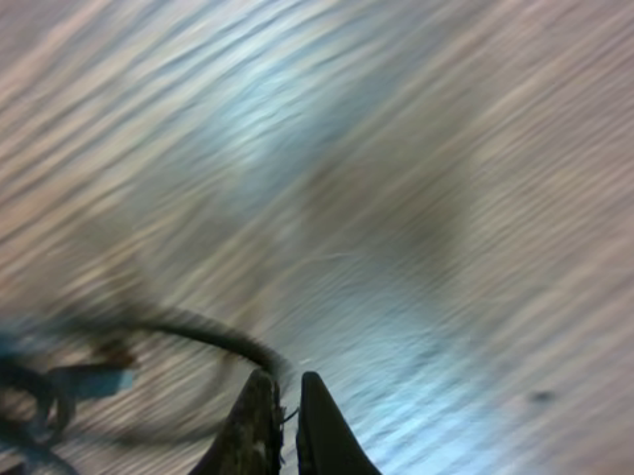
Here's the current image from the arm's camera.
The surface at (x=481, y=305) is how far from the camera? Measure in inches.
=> 6.0 inches
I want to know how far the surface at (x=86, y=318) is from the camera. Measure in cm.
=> 15.3 centimeters
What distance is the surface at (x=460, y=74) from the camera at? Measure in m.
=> 0.138 meters
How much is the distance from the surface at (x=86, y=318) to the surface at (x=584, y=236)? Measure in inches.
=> 7.0 inches
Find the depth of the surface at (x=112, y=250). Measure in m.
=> 0.148 meters
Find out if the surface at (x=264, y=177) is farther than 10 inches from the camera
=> No
